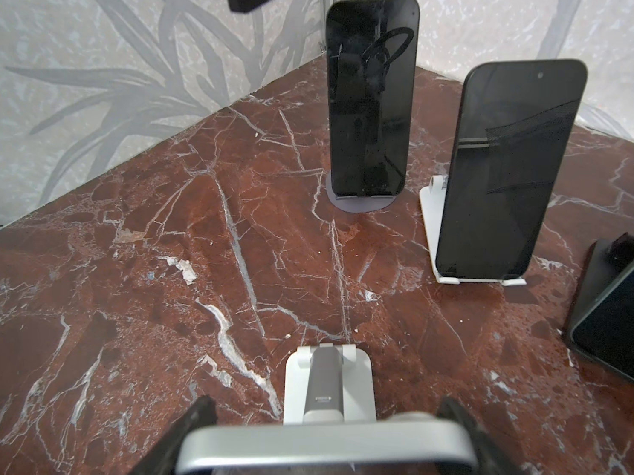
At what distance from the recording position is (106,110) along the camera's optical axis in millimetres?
442

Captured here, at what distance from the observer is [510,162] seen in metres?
0.200

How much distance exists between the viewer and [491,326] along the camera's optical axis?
23.3cm

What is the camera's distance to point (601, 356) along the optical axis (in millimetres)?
193

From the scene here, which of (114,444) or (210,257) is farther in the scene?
(210,257)

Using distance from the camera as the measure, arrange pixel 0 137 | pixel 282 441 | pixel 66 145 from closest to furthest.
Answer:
1. pixel 282 441
2. pixel 0 137
3. pixel 66 145

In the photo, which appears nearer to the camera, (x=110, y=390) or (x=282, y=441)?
(x=282, y=441)

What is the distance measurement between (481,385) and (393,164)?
186mm

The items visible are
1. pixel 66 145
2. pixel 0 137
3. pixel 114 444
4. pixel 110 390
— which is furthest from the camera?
pixel 66 145

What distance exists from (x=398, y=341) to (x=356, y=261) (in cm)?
8.0

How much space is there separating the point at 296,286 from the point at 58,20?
427 millimetres

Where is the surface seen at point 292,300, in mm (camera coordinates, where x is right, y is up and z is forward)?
(-22, -55, 264)

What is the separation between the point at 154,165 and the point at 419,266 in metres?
0.365

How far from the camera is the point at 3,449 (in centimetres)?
21.7

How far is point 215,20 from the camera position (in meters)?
0.479

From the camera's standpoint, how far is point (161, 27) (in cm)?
43.7

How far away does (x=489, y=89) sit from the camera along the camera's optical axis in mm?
184

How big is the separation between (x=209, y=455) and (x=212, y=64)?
0.573 metres

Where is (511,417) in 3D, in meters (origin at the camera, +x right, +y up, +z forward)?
(0.137, -0.118, 0.196)

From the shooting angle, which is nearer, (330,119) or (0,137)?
(330,119)

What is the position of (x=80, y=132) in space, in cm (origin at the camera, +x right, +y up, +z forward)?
(-34.6, 14.4, 43.3)

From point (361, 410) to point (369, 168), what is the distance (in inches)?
7.57

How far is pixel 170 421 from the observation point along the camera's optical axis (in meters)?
0.217
